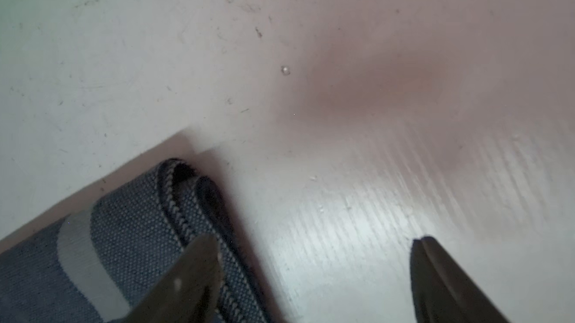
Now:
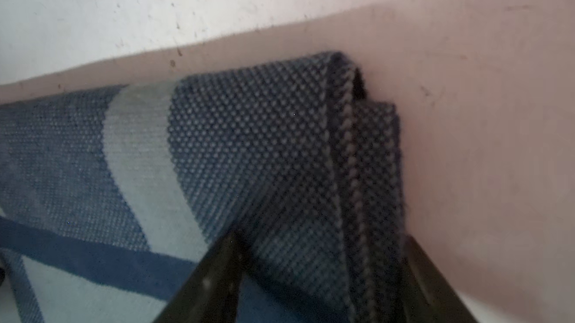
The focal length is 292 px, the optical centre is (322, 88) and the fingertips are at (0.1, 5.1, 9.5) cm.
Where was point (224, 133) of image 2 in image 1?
[116, 223]
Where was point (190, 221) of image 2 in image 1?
[115, 288]
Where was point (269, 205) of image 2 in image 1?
[148, 257]
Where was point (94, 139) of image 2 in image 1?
[52, 255]
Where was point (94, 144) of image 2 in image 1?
[53, 258]
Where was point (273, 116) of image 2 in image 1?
[137, 205]
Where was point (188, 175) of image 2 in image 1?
[104, 257]
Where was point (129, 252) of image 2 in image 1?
out of view
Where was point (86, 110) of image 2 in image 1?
[46, 238]
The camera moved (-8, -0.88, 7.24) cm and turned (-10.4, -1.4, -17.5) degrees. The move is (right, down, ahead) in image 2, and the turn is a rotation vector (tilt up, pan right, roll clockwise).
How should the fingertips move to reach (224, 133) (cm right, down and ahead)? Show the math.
Same point in image 1: (116, 223)
Lens distortion: small
Corrected for the turn = (116, 223) rotated by (10.4, 1.4, 17.5) degrees = (114, 101)
Parallax in x = 114 - 224 = -110 px
Pixels from centre = 114 - 322 = -208 px
Depth = (focal length * move right - pixels from centre * move ahead) / parallax = (292 * (-8) - (-208) * 7.24) / (-110) = (-2336 - (-1505.92)) / (-110) = -830.08 / (-110) = 7.5 cm
Right of the camera = (x - centre x) * depth / focal length = (224 - 322) * 7.5 / 292 = -2.5 cm
Down from the camera = (y - centre y) * depth / focal length = (133 - 88) * 7.5 / 292 = 1.2 cm
Offset = (right, down, depth) - fingertips = (-2.5, 1.2, 7.5) - (0.1, 5.1, 9.5) = (-2.6, -3.9, -2.0) cm
If I closed now, would that point be between the fingertips? no
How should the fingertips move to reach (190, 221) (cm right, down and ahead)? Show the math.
Same point in image 1: (115, 288)
Lens distortion: small
Corrected for the turn = (115, 288) rotated by (10.4, 1.4, 17.5) degrees = (103, 155)
Parallax in x = 103 - 190 = -87 px
Pixels from centre = 103 - 322 = -219 px
Depth = (focal length * move right - pixels from centre * move ahead) / parallax = (292 * (-8) - (-219) * 7.24) / (-87) = (-2336 - (-1585.56)) / (-87) = -750.44 / (-87) = 8.6 cm
Right of the camera ≈ -3.9 cm
Down from the camera ≈ 3.7 cm
Offset = (right, down, depth) - fingertips = (-3.9, 3.7, 8.6) - (0.1, 5.1, 9.5) = (-4.0, -1.4, -0.9) cm
If I closed now, would that point be between the fingertips? maybe
